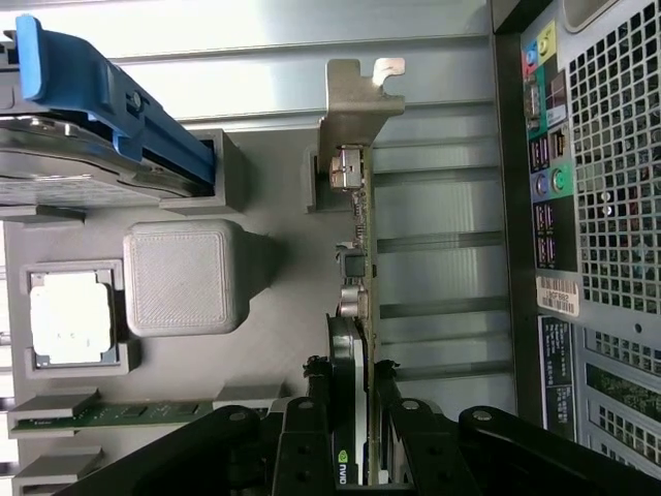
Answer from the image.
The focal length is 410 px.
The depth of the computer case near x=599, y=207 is 7 inches.
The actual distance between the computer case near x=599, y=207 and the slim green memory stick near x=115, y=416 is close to 10 inches.
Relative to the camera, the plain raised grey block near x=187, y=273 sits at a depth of 4 inches.
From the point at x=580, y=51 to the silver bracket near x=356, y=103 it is 5 inches.
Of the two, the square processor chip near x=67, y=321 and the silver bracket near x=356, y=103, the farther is the square processor chip.
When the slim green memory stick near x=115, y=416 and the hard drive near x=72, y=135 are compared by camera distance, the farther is the slim green memory stick.
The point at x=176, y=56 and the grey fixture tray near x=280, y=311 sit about 7 inches from each other.
